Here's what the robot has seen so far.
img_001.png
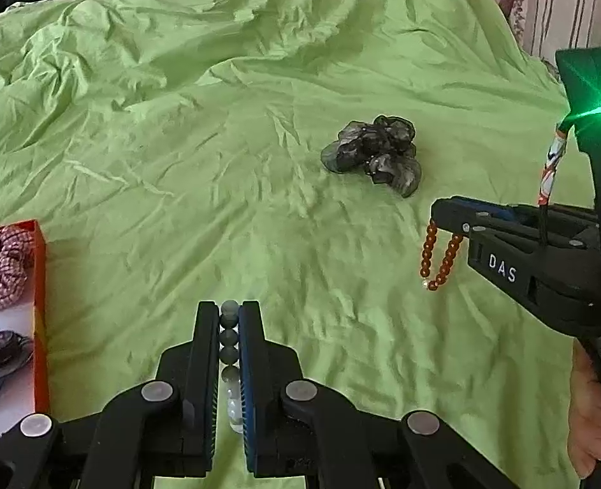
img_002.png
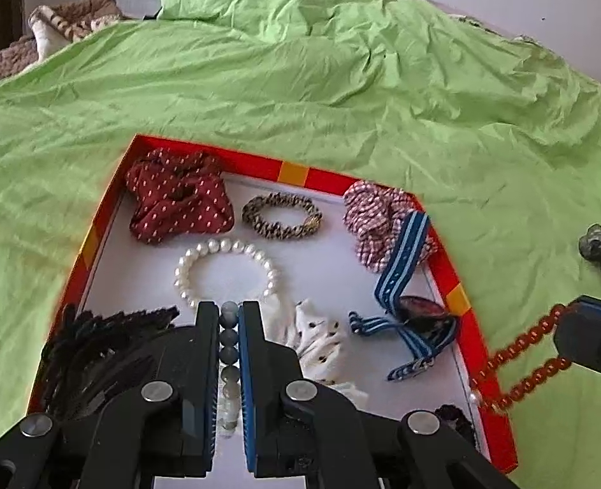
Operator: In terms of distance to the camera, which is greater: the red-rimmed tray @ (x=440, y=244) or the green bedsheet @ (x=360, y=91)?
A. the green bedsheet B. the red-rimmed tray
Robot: A
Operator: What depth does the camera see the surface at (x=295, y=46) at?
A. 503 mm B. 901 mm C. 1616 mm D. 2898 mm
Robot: A
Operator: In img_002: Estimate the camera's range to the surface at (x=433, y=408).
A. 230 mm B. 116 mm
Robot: A
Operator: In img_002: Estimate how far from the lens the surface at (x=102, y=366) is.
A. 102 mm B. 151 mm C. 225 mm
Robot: B
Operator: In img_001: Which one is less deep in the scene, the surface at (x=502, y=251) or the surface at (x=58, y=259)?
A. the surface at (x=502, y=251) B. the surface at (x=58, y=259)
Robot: A
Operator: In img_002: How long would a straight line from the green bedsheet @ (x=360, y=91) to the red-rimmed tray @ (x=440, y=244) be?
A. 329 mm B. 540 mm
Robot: A
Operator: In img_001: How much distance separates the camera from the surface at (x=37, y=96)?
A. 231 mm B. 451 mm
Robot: B
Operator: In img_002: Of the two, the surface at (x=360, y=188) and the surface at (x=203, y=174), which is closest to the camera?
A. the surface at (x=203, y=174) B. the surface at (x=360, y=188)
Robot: A
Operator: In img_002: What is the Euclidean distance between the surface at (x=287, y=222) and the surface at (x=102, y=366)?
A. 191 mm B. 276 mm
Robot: A
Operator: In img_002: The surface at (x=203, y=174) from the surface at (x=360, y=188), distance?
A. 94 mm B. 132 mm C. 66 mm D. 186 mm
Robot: B
